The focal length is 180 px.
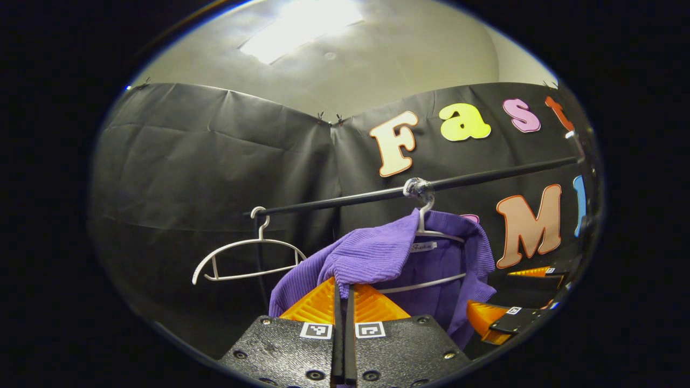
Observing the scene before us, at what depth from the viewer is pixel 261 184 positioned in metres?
0.56

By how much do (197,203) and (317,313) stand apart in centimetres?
52.4

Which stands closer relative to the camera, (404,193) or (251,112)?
(404,193)

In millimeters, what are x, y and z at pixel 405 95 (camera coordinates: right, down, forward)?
(354, -661, 787)

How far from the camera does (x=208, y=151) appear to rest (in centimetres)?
43.0

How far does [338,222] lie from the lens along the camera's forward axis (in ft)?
2.61

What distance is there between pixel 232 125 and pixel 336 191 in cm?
57.4

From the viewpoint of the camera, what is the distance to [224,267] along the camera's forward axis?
395 millimetres

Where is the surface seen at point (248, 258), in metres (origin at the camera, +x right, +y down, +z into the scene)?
(-0.311, 0.228, 0.463)

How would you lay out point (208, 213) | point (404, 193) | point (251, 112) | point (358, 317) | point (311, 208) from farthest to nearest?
point (251, 112) > point (208, 213) > point (311, 208) > point (404, 193) > point (358, 317)

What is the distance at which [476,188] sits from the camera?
0.48 m

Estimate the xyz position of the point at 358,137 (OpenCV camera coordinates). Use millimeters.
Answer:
(72, -345, 831)

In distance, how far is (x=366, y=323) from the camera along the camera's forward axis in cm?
6.4

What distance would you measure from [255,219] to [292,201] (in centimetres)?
26.7

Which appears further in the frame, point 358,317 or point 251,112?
point 251,112

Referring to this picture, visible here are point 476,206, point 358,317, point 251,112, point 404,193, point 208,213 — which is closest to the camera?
point 358,317

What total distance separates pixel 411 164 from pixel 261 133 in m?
0.63

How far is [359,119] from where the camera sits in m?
0.86

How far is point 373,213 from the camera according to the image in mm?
710

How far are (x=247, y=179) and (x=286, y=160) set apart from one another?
0.20 m

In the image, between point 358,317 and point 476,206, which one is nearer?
point 358,317

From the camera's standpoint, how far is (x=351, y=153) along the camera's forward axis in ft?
2.73

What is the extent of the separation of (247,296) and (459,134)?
1040mm
